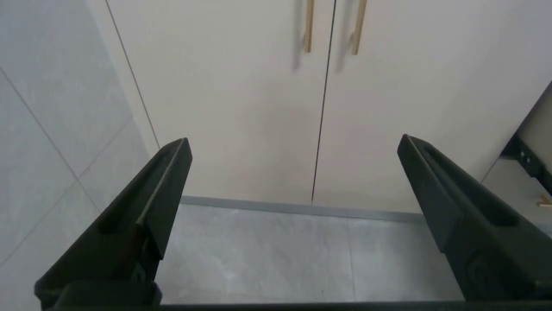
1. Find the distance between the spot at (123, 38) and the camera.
~54.1 centimetres
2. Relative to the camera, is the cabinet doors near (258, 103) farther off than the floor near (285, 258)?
No
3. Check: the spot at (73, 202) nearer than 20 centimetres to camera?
No
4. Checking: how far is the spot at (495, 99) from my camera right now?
~56.5 centimetres
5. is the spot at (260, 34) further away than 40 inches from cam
No
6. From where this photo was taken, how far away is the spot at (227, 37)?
~52.8 centimetres
